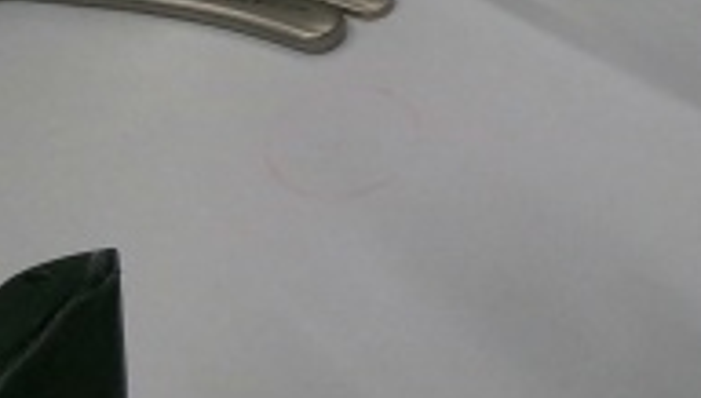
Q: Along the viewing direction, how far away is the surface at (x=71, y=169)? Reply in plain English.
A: The surface at (x=71, y=169) appears at a camera distance of 20.9 cm.
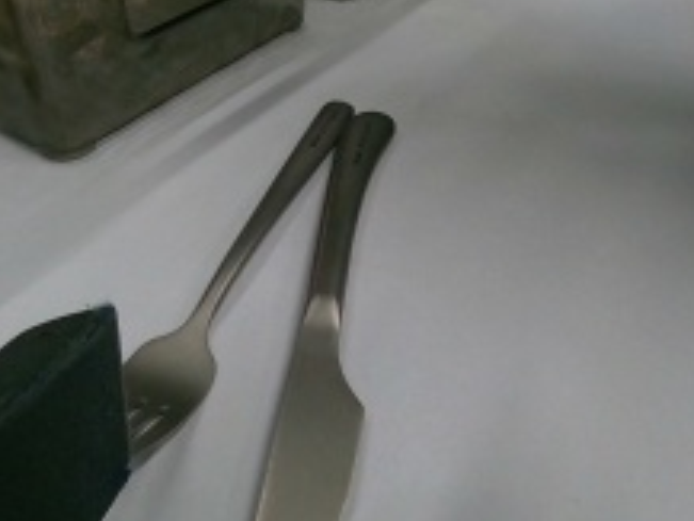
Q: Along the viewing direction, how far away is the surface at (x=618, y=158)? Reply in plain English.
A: The surface at (x=618, y=158) appears at a camera distance of 28.1 cm.
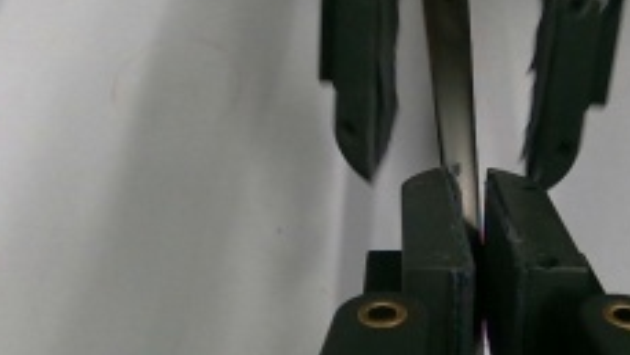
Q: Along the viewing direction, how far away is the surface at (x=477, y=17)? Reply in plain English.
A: The surface at (x=477, y=17) appears at a camera distance of 20.5 cm.
